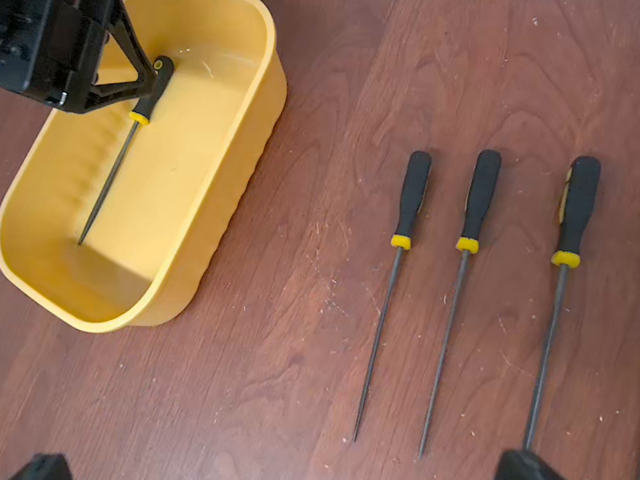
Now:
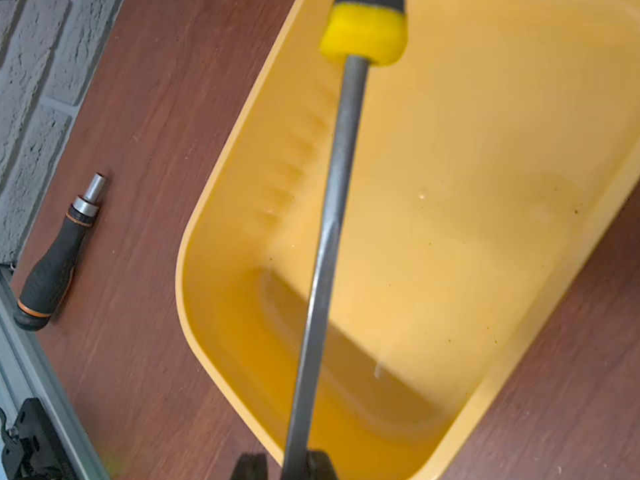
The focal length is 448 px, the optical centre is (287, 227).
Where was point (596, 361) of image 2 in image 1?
[259, 245]
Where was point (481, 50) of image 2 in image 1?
[203, 90]
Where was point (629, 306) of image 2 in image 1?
[272, 213]
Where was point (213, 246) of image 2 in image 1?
[25, 217]
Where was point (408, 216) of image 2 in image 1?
[164, 186]
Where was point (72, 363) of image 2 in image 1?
out of view
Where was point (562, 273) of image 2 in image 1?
[212, 175]
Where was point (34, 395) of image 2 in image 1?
out of view
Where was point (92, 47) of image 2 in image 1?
out of view
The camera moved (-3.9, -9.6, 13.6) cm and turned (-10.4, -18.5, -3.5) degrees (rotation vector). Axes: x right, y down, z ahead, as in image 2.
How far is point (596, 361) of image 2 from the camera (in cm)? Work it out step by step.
In image 1: (259, 245)
Lens distortion: small, but non-square pixels can throw off triangulation
Estimated depth ≈ 18.2 cm
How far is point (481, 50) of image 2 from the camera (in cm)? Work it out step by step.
In image 1: (203, 90)
Lens distortion: small, but non-square pixels can throw off triangulation
Estimated depth ≈ 22.6 cm
